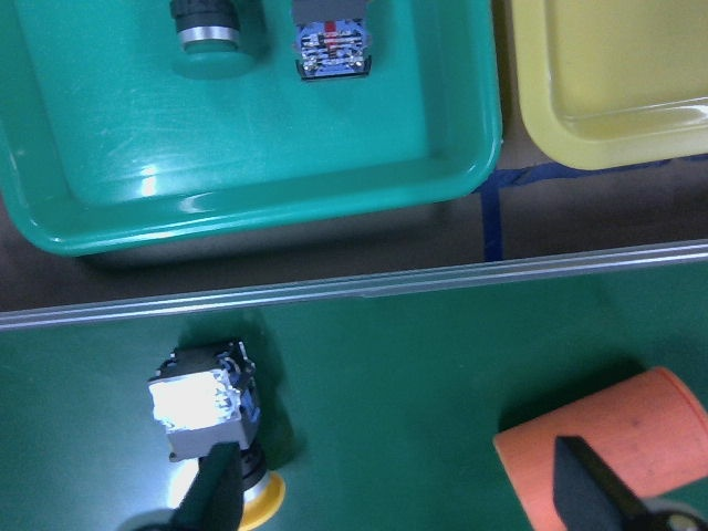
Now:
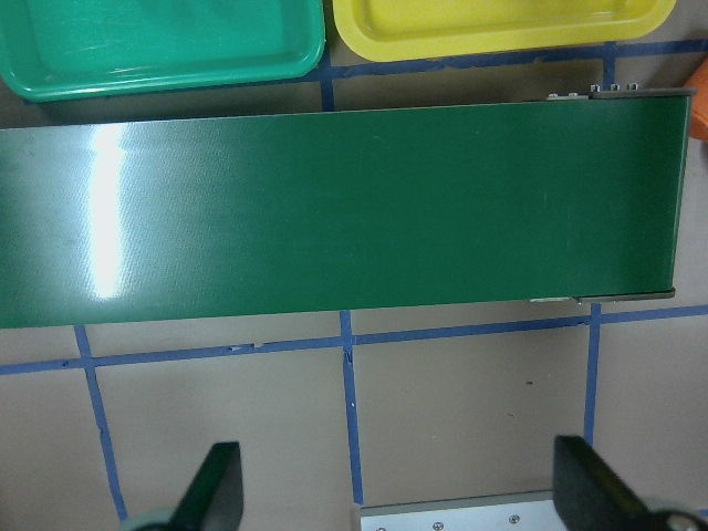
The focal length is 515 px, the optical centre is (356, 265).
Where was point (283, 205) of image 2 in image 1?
[455, 414]
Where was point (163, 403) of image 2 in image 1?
out of view
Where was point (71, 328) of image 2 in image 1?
out of view
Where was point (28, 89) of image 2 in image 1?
[56, 239]
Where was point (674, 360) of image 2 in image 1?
out of view
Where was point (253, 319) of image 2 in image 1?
hidden
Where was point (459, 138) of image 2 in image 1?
out of view
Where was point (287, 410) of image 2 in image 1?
out of view
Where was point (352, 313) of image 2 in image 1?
hidden
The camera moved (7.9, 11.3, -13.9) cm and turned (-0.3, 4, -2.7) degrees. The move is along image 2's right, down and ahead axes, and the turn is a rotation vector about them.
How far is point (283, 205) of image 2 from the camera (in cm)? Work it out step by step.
Same point in image 1: (455, 414)
Lens distortion: small
Corrected for the turn = (455, 414) rotated by (0.3, -4, 2.7) degrees = (411, 413)
Disparity in y = 413 - 205 = 208 px
Pixels from centre = 413 - 265 = 148 px
Depth = (focal length * move down - pixels from centre * move ahead) / disparity = (515 * 11.3 - 148 * (-13.9)) / 208 = (5819.5 - (-2057.2)) / 208 = 7876.7 / 208 = 37.9 cm
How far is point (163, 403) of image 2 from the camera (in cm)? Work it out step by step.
Same point in image 1: out of view, so can't triangulate
Estimated depth: about 49.7 cm
